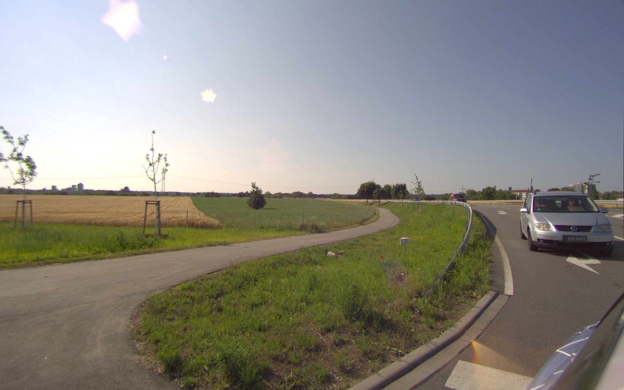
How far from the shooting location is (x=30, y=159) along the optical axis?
1847 cm

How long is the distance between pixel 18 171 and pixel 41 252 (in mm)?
13065

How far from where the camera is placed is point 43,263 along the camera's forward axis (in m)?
8.77

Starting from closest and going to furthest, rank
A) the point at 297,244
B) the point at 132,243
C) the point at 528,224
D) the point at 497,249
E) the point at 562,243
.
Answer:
the point at 562,243, the point at 497,249, the point at 528,224, the point at 132,243, the point at 297,244

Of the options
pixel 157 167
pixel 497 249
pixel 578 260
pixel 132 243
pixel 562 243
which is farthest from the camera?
pixel 157 167

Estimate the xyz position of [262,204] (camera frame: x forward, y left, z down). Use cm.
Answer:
(7953, 1129, 326)

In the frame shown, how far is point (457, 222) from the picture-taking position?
1664 centimetres

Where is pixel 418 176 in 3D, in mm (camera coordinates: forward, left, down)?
(49212, -16845, -2102)

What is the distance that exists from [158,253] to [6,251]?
17.9 ft

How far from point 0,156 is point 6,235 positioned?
16.1 feet

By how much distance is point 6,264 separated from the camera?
27.6ft

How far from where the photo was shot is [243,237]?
16.0 metres

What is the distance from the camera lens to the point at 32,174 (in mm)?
19327

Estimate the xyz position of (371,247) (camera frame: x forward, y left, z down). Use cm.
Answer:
(1355, -269, 226)

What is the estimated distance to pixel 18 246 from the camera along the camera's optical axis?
1108 cm

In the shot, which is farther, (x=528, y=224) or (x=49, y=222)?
(x=49, y=222)

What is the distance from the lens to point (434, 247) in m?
9.05

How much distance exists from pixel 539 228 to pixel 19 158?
81.8 feet

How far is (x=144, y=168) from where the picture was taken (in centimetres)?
1600

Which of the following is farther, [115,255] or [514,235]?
[514,235]

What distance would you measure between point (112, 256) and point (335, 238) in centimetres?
1004

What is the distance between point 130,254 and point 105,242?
1.45m

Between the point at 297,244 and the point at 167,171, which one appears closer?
the point at 297,244
